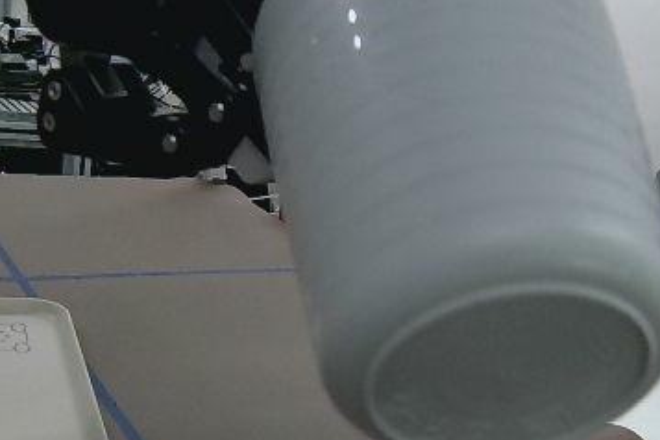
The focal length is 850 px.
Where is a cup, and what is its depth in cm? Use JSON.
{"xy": [490, 287], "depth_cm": 13.7}
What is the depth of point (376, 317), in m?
0.143
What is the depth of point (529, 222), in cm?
13.7
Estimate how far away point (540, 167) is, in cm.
14.2
